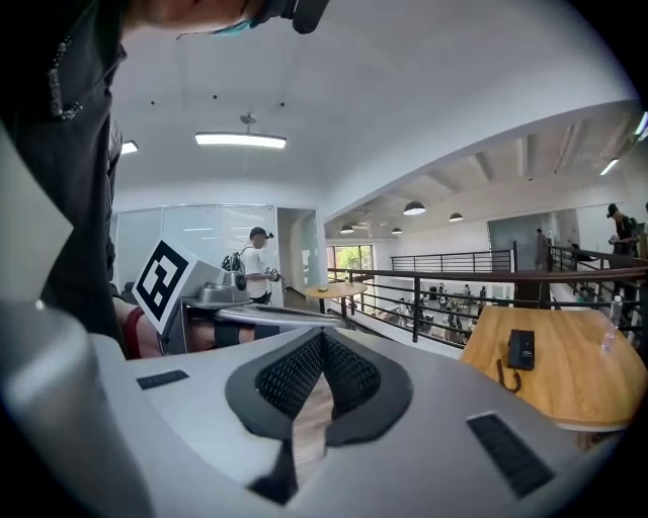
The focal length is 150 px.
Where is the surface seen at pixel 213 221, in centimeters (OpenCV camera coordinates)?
(-201.1, -60.0, 236.1)

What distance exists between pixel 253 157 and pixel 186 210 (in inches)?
64.81

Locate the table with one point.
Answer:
(572,380)

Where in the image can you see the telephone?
(521, 348)

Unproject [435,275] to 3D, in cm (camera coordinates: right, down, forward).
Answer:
(116.2, 22.4, 139.2)

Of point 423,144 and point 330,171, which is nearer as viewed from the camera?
point 423,144

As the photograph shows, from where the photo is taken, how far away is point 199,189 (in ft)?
7.30

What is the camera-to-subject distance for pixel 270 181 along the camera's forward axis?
9.196ft

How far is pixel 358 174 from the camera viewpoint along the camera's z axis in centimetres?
225.2

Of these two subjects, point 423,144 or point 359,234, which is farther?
point 359,234

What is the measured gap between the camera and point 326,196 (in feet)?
10.47

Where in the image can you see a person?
(256, 265)

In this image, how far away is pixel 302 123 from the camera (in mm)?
2188

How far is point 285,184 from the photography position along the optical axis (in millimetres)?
2927

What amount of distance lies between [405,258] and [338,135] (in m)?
6.70

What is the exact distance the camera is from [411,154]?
4.588ft

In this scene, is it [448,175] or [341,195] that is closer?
[341,195]

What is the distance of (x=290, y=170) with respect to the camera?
296.1 cm

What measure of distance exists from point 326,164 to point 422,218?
5439 millimetres

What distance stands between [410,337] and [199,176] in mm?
4235
